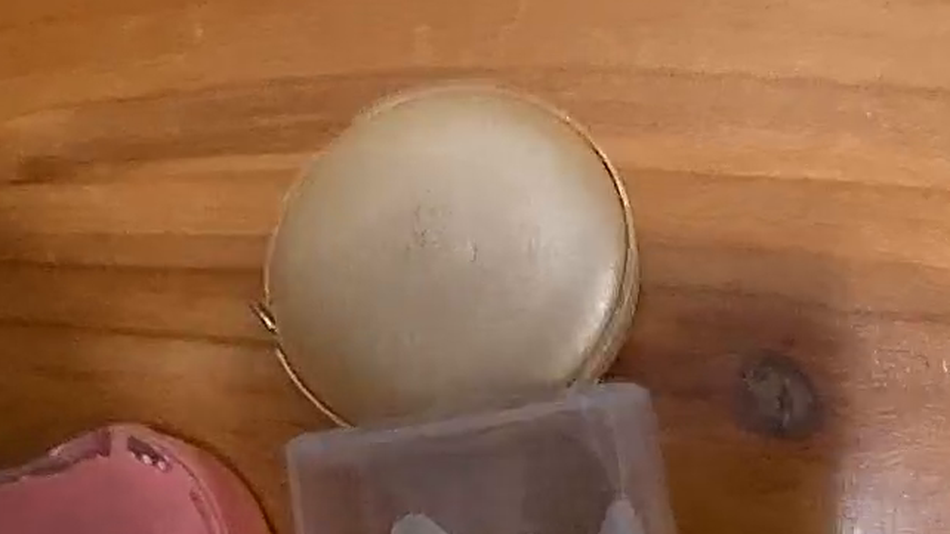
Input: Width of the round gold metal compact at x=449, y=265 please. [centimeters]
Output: 5.0 centimeters
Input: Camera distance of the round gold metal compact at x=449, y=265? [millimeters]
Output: 116 millimeters
